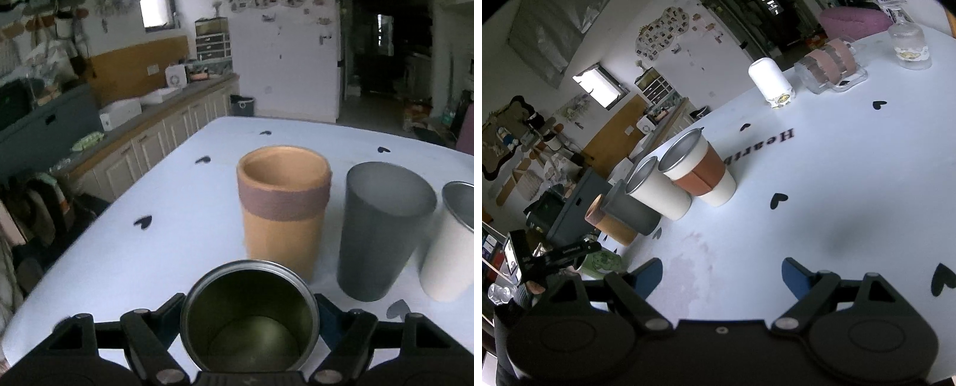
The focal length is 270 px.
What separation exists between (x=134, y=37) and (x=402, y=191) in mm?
2633

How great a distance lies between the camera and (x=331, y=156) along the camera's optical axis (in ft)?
1.538

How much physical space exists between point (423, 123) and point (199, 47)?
248.1 cm

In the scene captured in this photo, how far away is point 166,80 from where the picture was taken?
2.574 m

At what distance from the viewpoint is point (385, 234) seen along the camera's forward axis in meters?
0.168

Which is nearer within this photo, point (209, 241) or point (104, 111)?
point (209, 241)

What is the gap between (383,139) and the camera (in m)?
0.531

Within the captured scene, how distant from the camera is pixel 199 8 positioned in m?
2.487

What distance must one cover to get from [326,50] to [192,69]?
1.370m

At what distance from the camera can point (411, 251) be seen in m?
0.181

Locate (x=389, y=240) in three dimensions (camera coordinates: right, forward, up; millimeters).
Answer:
(111, 170, -31)

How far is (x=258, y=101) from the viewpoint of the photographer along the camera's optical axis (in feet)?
9.624

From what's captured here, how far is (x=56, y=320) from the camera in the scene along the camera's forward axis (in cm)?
23.1

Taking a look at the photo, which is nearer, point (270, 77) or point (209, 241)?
point (209, 241)

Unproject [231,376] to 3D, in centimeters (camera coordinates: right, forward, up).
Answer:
(-0.2, 5.3, -4.3)

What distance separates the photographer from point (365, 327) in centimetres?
7.8

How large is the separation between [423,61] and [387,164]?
3.610 meters

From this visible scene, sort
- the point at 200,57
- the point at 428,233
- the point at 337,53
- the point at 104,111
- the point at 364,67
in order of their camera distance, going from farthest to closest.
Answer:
the point at 364,67 > the point at 200,57 > the point at 337,53 > the point at 104,111 > the point at 428,233

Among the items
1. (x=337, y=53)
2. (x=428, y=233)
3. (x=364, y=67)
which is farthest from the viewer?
(x=364, y=67)

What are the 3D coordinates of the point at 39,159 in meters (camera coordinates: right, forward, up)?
(-1.050, 1.137, 0.224)

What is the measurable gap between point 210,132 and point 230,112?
2320 millimetres

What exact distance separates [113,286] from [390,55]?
4572mm

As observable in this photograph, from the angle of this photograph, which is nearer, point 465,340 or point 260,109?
point 465,340
